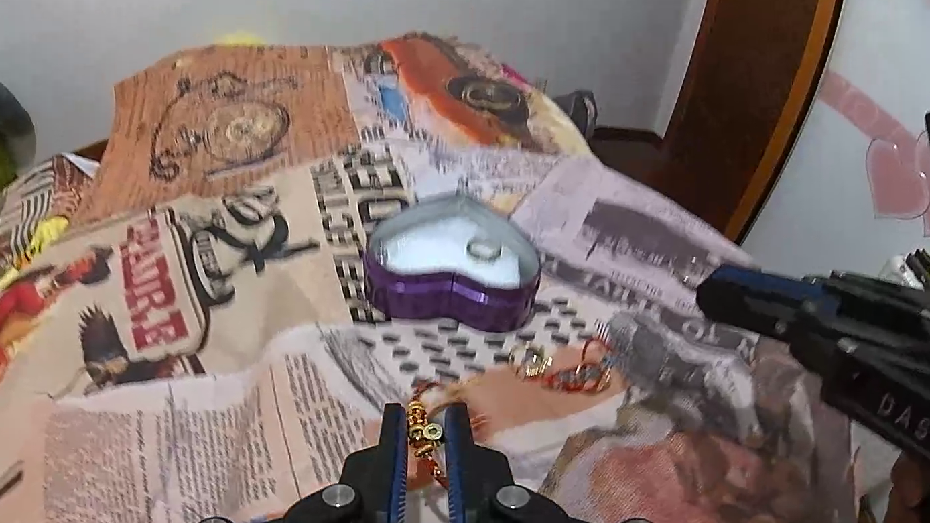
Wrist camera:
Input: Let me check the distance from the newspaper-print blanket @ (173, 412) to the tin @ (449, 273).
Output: Roughly 16.4cm.
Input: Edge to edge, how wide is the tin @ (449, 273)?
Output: Best guess: 10.0cm.
